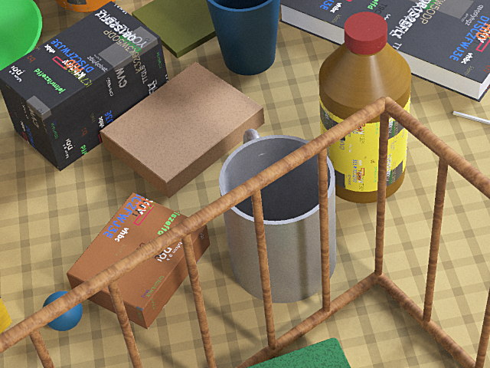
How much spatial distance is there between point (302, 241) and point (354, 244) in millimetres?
94

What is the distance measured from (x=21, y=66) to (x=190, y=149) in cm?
15.5

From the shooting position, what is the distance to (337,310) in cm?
76.5

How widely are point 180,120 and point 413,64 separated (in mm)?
209

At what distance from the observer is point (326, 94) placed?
76.0 centimetres

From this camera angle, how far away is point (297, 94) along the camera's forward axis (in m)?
0.914

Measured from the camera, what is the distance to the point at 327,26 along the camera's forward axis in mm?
942

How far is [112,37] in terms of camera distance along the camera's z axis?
0.873 m

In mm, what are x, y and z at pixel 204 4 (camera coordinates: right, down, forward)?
(-38, -169, 987)

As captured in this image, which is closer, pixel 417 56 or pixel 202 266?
pixel 202 266

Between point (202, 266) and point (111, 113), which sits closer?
point (202, 266)

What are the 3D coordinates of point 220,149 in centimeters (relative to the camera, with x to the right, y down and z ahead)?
(-2.0, -2.8, 86.7)

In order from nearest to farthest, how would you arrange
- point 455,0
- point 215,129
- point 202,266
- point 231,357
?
point 231,357
point 202,266
point 215,129
point 455,0

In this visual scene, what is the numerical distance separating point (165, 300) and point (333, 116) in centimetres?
18.5

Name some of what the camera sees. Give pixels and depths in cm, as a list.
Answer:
- tile (178, 23): 97.3 cm
- box (151, 276): 77.1 cm

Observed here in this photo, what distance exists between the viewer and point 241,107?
880 millimetres

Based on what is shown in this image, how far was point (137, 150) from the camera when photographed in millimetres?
858

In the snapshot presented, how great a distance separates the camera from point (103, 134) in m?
0.874
